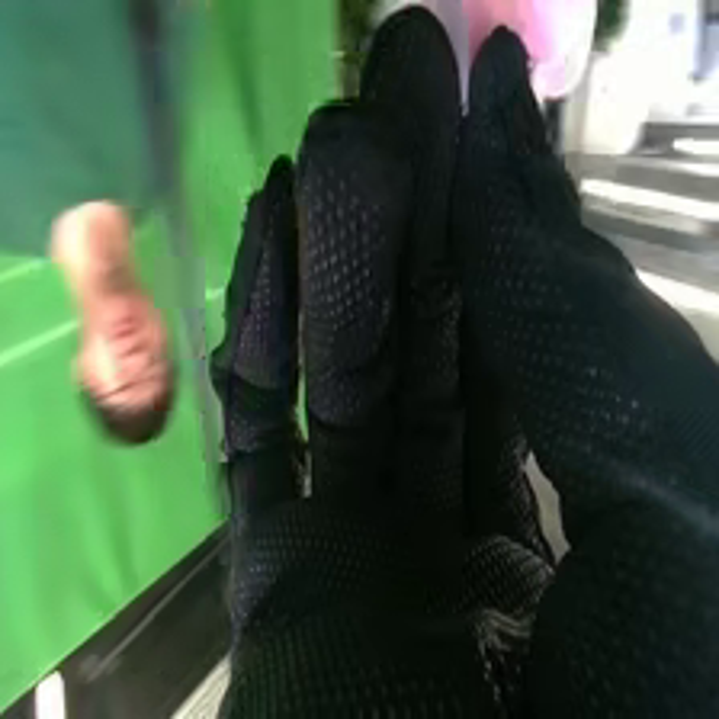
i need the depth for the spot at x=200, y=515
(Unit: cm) 145.6 centimetres or so.
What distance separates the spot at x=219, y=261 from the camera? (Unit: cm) 127.5 centimetres from the camera.
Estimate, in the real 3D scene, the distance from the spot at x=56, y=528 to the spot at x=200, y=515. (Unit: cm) They're about 48.5 centimetres apart.
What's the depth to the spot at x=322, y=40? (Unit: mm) About 1345 millimetres from the camera.
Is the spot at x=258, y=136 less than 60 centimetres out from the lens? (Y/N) N.
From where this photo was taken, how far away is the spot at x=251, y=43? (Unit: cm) Its depth is about 118.1 centimetres.
